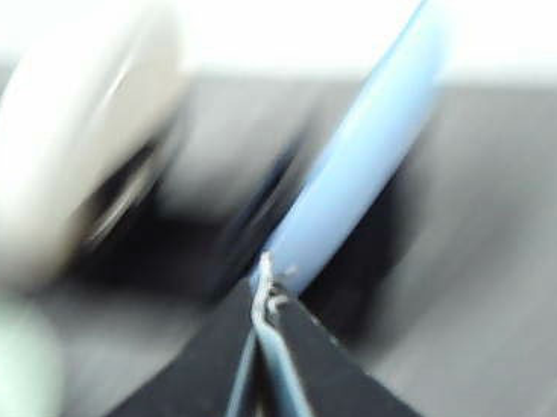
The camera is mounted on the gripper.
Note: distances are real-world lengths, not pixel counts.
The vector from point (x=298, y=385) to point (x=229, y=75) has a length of 65.7 cm.
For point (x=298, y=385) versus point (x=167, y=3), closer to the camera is point (x=298, y=385).
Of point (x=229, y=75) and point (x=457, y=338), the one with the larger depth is point (x=229, y=75).
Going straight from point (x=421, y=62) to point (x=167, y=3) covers 17.0 cm.
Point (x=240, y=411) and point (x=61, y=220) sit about 28.8 cm from each other.
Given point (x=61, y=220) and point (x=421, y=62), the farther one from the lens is point (x=61, y=220).
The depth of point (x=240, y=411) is 10.1 cm.
